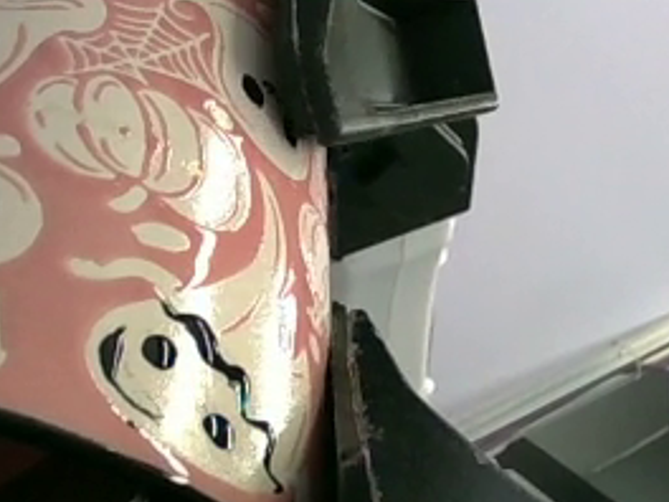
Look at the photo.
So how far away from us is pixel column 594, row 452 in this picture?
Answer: About 3948 millimeters
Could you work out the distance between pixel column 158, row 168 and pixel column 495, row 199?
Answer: About 820 millimeters
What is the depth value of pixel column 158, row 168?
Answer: About 113 millimeters
